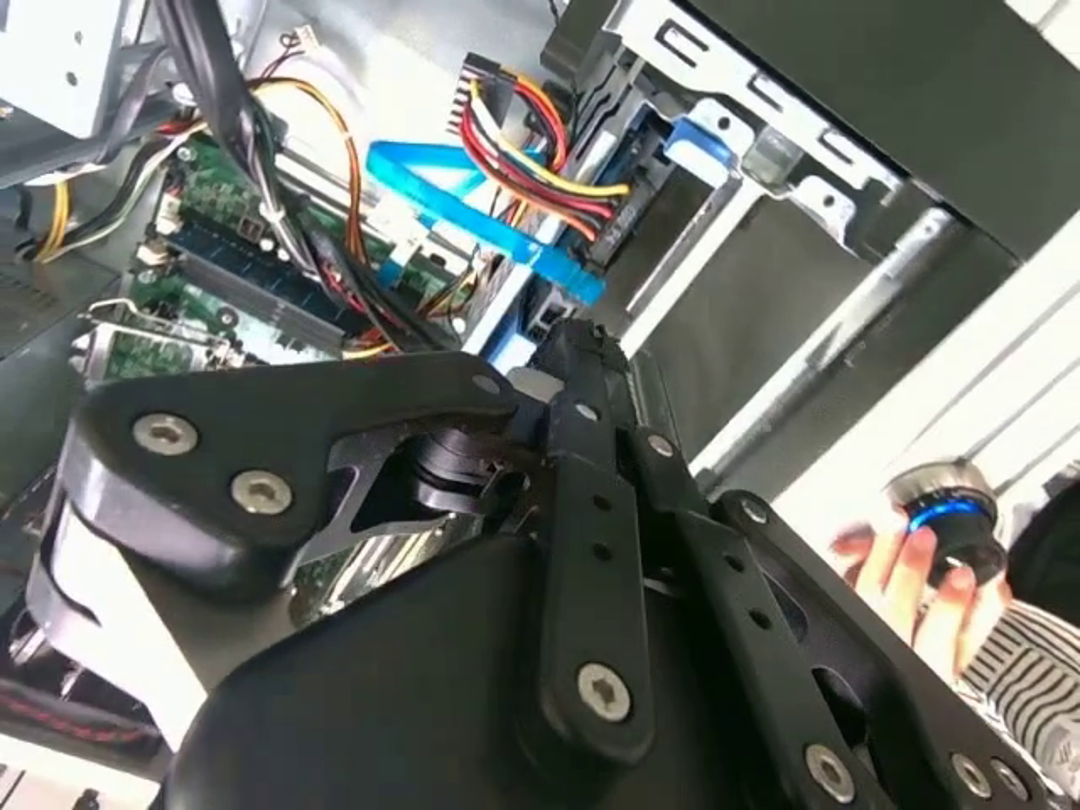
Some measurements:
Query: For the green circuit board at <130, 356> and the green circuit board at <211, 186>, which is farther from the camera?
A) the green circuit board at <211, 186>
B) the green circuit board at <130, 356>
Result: B
